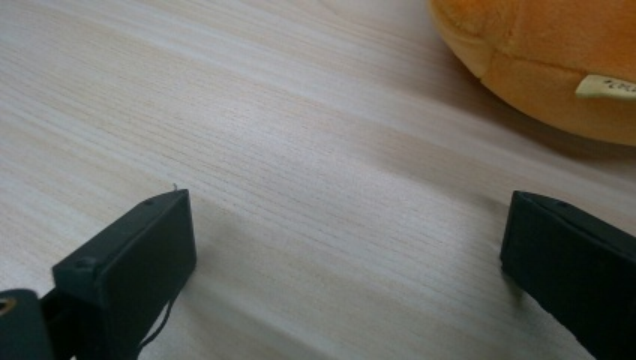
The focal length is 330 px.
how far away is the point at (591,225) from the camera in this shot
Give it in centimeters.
6.5 centimeters

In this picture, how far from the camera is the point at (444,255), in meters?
0.100 meters

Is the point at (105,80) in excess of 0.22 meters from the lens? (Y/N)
N

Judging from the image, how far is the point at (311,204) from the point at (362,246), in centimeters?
2.1 centimeters

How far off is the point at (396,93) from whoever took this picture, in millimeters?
129 millimeters

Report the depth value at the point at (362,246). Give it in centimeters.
10.1 centimeters

